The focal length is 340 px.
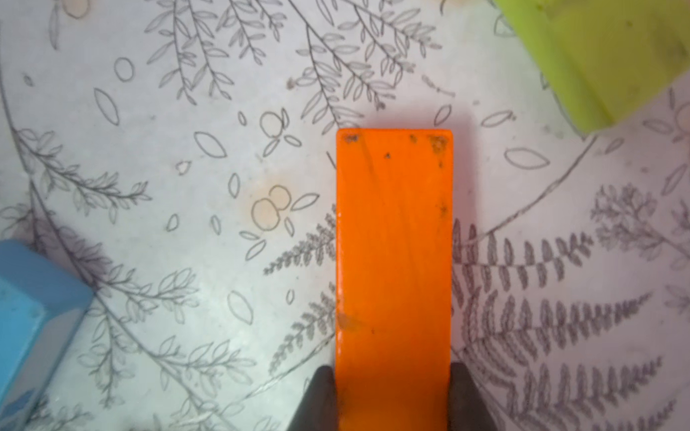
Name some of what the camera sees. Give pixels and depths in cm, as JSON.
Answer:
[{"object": "lime block", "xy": [584, 1], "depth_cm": 7.0}, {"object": "orange block", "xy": [392, 241], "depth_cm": 8.1}]

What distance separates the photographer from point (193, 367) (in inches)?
4.37

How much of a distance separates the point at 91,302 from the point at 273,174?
66 millimetres

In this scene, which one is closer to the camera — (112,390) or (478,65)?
(478,65)

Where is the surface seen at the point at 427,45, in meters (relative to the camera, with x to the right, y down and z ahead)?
(0.024, -0.045, 0.090)

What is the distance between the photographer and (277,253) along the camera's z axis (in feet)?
0.339

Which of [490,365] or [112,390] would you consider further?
[112,390]

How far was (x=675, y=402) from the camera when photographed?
88mm

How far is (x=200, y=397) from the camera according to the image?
4.39 inches

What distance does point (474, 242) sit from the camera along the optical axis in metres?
0.094

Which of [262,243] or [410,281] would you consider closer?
[410,281]

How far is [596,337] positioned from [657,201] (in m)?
0.040

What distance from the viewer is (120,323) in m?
0.113

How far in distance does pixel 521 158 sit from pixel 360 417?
0.252 feet

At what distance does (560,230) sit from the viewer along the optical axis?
8.9 centimetres

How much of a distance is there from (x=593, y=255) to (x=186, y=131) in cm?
12.2

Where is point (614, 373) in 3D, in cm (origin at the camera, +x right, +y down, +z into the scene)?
(7.9, 4.3, 9.0)

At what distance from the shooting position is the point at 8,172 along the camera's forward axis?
0.114m
